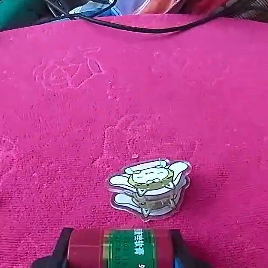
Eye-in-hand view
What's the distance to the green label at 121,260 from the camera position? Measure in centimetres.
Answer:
10 centimetres
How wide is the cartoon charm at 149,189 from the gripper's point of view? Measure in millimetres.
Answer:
41 millimetres
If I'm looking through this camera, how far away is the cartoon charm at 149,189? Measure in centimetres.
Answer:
13 centimetres
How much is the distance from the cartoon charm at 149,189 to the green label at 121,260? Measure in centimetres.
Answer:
4 centimetres
